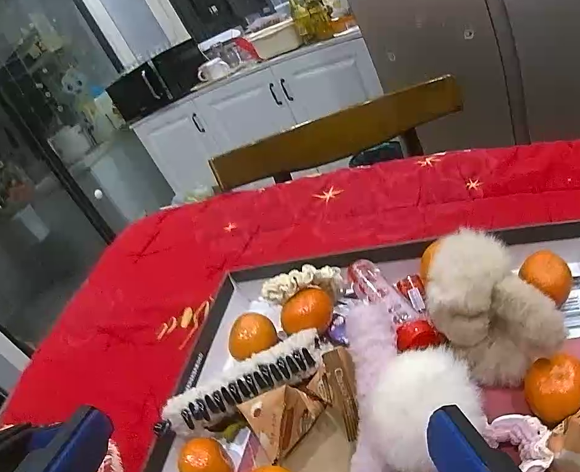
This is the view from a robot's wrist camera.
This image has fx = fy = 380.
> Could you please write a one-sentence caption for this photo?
A box of assorted items, including fluffy objects and orange fruit, sits on a table with a red cloth in a kitchen.
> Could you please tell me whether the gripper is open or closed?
Open
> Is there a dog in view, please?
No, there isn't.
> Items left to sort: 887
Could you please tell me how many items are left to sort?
There are 887 items left to sort.
> Can you tell how far the white pompom near <423, 398> is from the camera? [cm]
13.9
